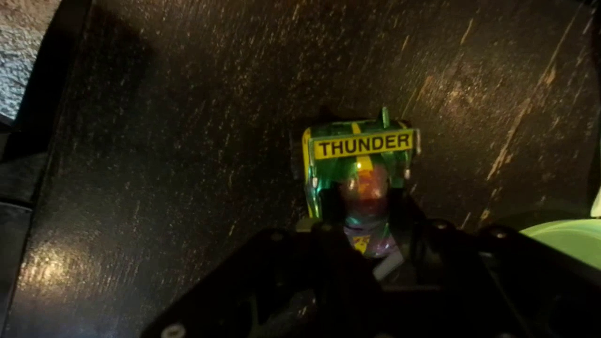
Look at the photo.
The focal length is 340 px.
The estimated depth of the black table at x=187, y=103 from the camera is 20.9 cm.
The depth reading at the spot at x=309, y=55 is 20.7 cm.
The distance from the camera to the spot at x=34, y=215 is 22.0 cm.
